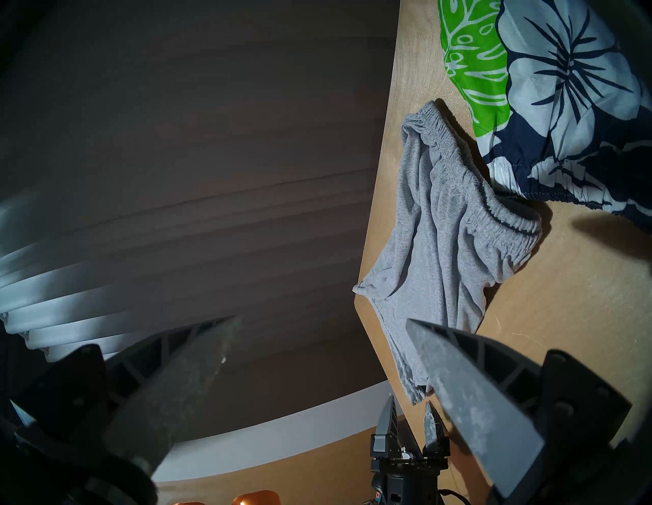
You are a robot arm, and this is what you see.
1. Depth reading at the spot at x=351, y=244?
134 cm
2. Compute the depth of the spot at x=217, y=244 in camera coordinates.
107 cm
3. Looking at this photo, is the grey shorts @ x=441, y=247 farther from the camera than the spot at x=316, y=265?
no
